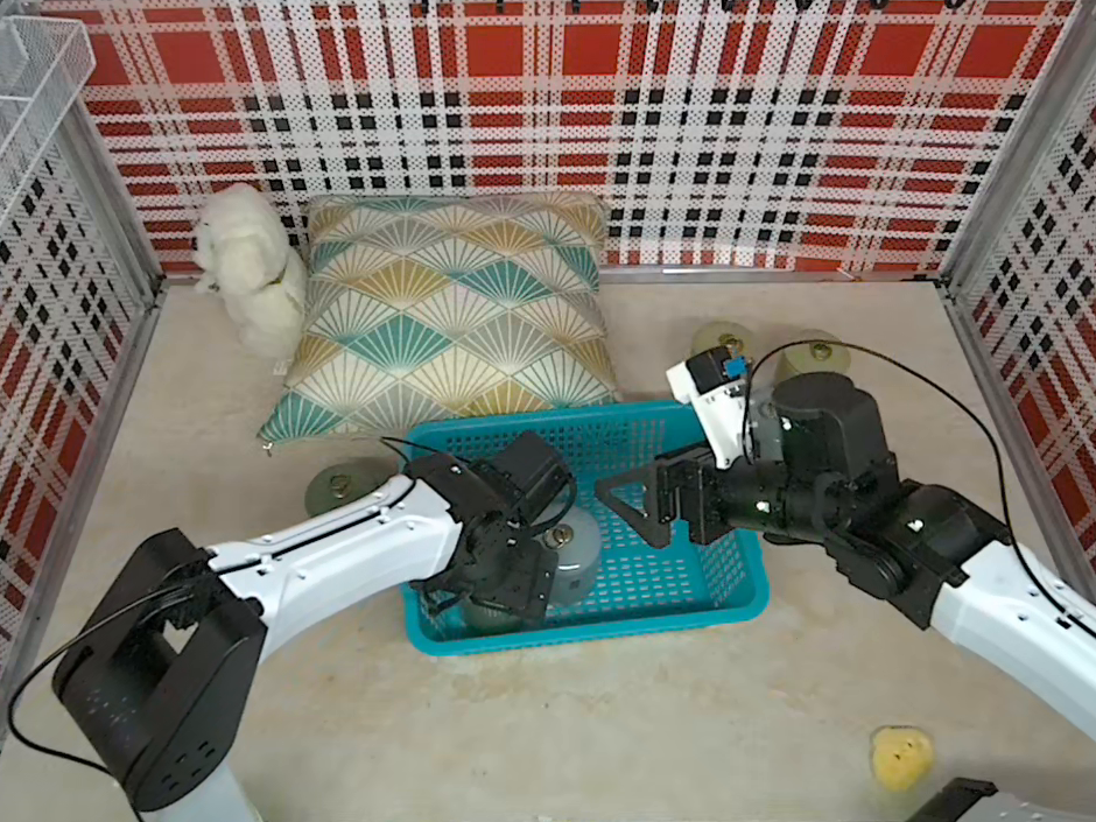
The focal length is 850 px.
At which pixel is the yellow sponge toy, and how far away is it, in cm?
(899, 754), 80.1 cm
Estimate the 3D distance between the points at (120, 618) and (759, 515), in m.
0.438
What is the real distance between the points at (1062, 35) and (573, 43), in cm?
56.7
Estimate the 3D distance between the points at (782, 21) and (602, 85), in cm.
22.0
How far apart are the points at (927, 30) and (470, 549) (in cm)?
81.1
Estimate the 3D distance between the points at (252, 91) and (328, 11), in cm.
15.1
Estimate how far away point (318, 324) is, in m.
0.992
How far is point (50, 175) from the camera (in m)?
1.048
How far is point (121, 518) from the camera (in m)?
1.002
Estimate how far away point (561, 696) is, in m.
0.863
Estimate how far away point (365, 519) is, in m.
0.567
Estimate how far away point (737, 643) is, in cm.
90.3
